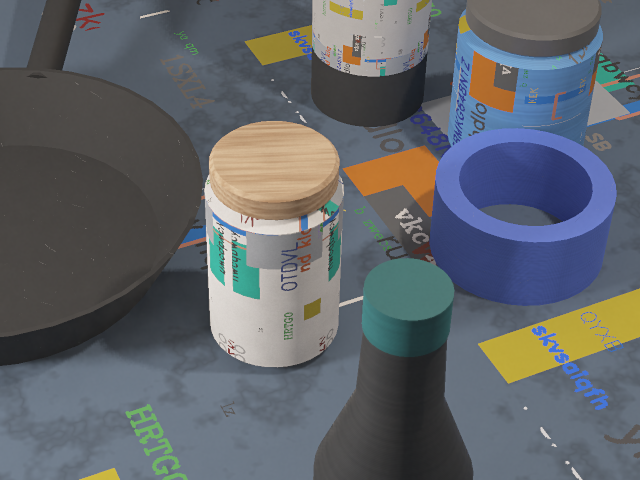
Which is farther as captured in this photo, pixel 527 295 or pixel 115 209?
pixel 115 209

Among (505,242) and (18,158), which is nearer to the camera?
(505,242)

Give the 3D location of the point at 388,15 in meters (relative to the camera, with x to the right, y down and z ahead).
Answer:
(0.042, -0.138, 0.860)

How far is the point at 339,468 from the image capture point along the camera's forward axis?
50.6cm

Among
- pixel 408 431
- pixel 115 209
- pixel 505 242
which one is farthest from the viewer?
pixel 115 209

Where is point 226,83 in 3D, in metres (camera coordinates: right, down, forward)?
(-0.063, -0.106, 0.949)

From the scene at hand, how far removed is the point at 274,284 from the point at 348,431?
0.694 ft

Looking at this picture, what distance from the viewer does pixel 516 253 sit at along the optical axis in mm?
767

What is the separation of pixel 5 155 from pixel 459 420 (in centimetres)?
34.2

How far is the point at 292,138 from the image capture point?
2.320ft

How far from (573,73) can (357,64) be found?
0.14m

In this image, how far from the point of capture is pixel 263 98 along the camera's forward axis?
0.94 meters

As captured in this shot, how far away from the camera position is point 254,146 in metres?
0.70

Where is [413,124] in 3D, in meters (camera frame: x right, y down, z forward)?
(0.061, -0.076, 0.918)

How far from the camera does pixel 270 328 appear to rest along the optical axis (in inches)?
28.55

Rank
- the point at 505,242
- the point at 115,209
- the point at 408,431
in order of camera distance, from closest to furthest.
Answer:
the point at 408,431 < the point at 505,242 < the point at 115,209

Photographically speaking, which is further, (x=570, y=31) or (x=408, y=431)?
(x=570, y=31)

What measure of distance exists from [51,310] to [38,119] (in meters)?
0.16

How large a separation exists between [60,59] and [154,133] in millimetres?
93

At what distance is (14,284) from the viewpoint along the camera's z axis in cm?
79.1

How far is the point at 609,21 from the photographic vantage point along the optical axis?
40.02 inches

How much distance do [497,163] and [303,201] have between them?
0.648 feet

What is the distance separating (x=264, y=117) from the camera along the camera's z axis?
92.1cm
